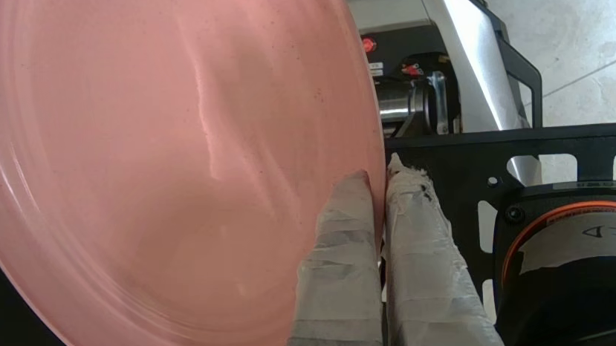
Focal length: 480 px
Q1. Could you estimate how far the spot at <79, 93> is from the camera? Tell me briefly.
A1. Around 197 millimeters.

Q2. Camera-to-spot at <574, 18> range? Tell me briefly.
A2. Maybe 867 millimeters.

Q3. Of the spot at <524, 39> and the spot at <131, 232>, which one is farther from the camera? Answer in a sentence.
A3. The spot at <524, 39> is more distant.

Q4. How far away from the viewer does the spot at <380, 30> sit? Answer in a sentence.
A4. The spot at <380, 30> sits about 833 millimeters away.

